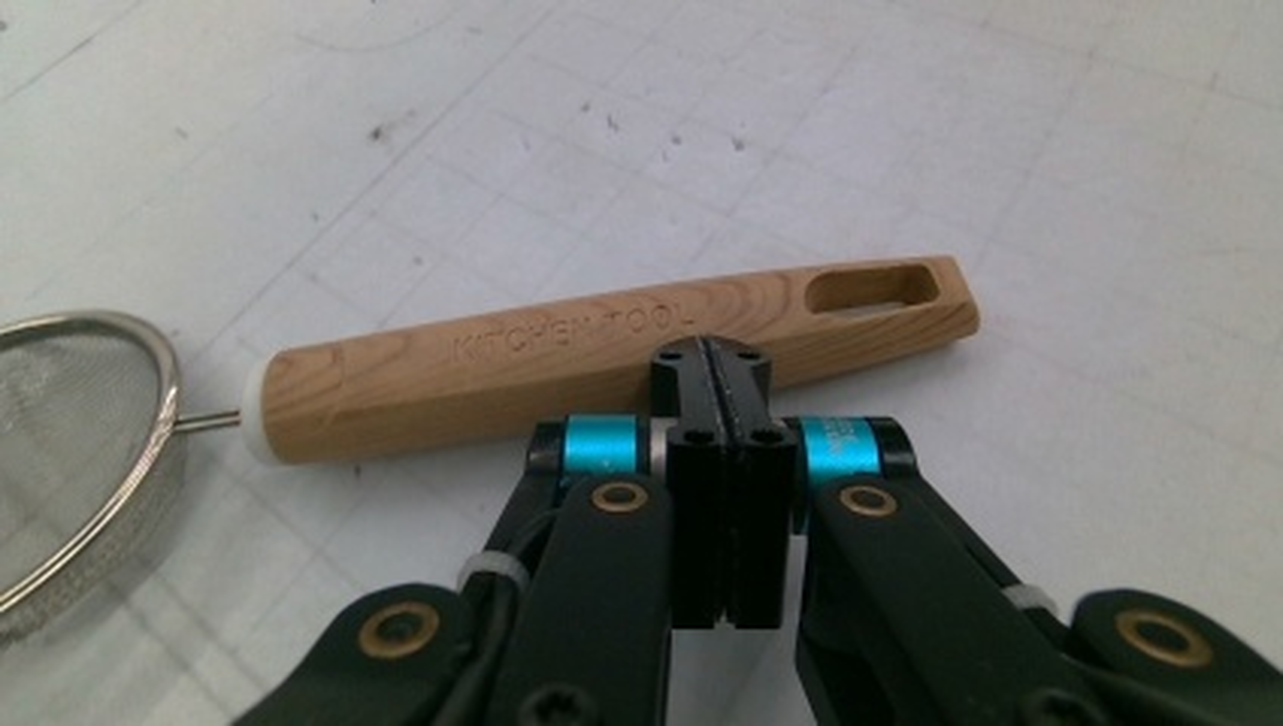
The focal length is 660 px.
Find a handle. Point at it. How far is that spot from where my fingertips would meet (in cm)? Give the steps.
Where the fingertips would meet: pixel (697, 406), depth ≈ 11.4 cm
Handle: pixel (606, 355), depth ≈ 9.5 cm
Ahead = object depth − fingertip depth = 9.5 − 11.4 = -1.9 cm
Right of the fingertips ≈ -1.5 cm
Down from the fingertips ≈ -0.9 cm
Distance = √(ahead² + right² + down²) = √((-1.9)² + (-1.5)² + (-0.9)²) = 2.6 cm
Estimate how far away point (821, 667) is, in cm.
7.0
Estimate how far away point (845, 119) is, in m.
0.148
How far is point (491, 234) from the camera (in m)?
0.144
